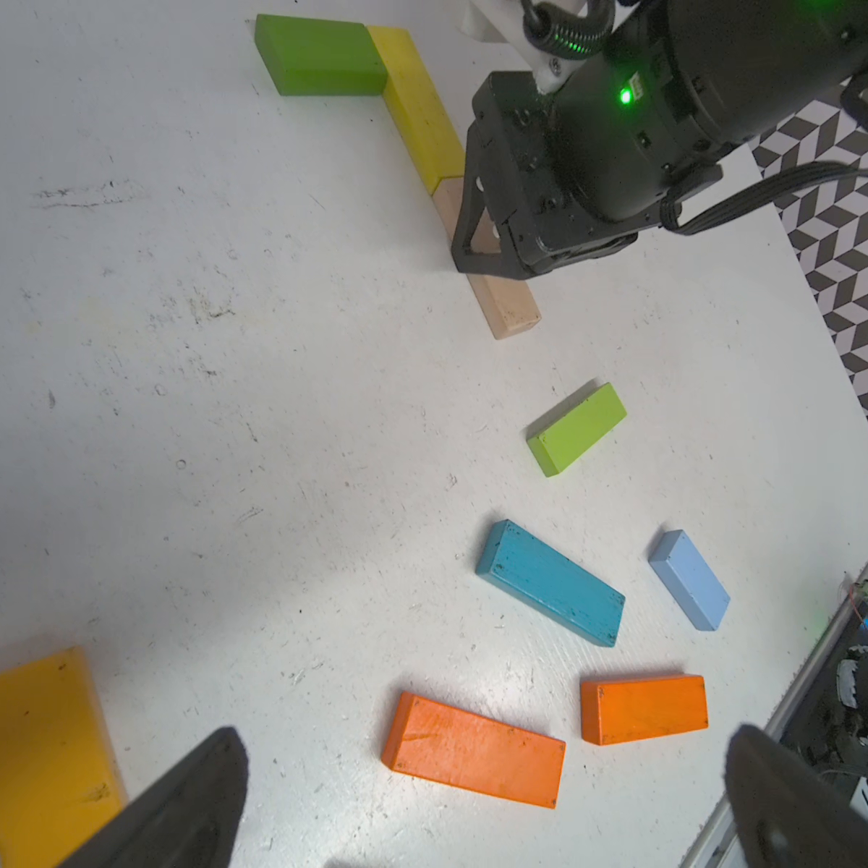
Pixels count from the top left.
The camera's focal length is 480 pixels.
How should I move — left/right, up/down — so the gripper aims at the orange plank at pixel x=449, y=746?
left: 6 mm, down: 116 mm
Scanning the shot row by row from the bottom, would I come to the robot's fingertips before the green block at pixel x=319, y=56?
yes
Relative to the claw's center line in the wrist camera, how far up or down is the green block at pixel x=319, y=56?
up: 151 mm
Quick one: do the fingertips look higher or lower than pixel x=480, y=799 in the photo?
higher
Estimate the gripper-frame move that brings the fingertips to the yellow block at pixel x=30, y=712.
left: 135 mm, down: 46 mm, forward: 40 mm
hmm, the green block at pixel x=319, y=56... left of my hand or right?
left
